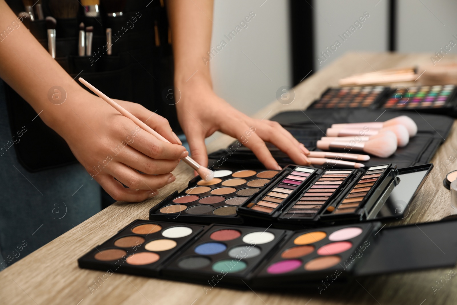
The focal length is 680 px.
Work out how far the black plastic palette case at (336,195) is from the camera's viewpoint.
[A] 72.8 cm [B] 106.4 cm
A
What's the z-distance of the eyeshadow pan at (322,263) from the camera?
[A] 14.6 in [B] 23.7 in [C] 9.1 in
B
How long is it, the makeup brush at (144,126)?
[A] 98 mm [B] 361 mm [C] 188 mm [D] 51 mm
C
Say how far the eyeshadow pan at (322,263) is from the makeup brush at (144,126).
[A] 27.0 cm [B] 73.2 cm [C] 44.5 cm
A
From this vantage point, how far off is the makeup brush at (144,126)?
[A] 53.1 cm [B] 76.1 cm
B
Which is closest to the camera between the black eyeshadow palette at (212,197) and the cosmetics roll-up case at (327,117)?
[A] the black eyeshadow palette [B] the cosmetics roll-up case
A
